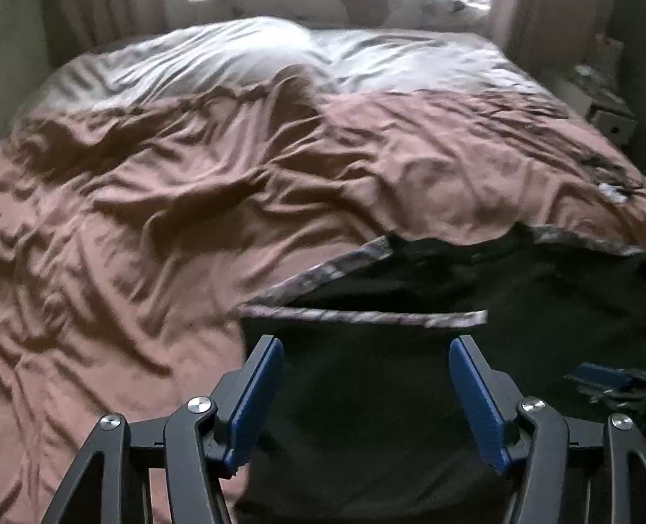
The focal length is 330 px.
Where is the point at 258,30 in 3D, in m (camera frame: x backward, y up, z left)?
(-0.699, 0.613, 0.194)

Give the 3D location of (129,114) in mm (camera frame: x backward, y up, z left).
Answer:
(-495, 273, 380)

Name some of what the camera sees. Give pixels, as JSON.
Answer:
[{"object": "rumpled pink-brown duvet", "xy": [159, 183]}]

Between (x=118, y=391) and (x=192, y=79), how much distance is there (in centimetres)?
57.2

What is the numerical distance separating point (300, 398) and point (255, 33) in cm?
83.6

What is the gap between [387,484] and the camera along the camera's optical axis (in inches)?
8.45

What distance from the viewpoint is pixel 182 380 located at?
28.2 cm

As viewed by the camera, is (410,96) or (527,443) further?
(410,96)

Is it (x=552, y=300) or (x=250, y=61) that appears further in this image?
(x=250, y=61)

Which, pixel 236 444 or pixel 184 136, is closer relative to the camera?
pixel 236 444

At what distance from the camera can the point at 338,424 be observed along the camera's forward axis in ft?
0.82

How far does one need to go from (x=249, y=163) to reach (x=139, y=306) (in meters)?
0.25

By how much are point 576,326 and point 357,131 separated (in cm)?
42.5

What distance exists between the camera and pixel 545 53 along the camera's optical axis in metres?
0.97

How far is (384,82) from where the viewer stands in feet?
2.14

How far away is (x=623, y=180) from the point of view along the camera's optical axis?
40.6 centimetres

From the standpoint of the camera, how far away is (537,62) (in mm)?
1012

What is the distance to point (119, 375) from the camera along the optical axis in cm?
28.0
